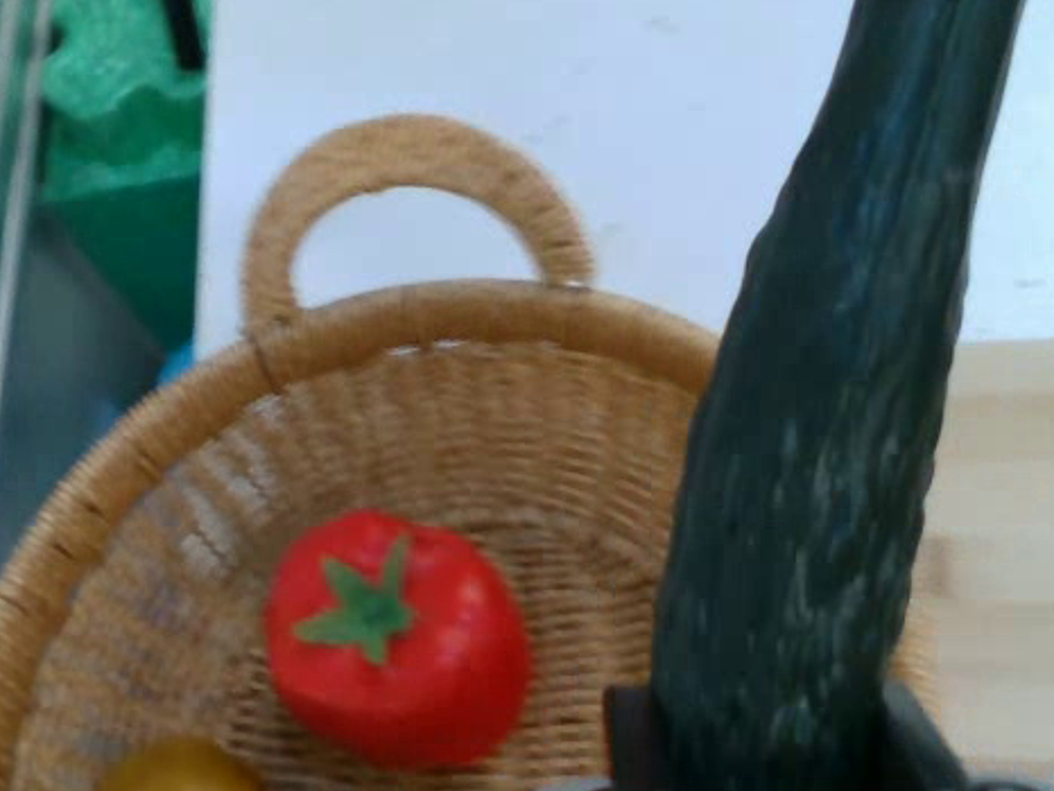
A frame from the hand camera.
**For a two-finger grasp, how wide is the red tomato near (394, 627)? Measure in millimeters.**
Approximately 77 millimeters

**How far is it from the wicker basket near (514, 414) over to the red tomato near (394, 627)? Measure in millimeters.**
Approximately 102 millimeters

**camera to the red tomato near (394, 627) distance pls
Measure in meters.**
Approximately 0.371 meters

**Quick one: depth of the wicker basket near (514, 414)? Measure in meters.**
Approximately 0.443 meters

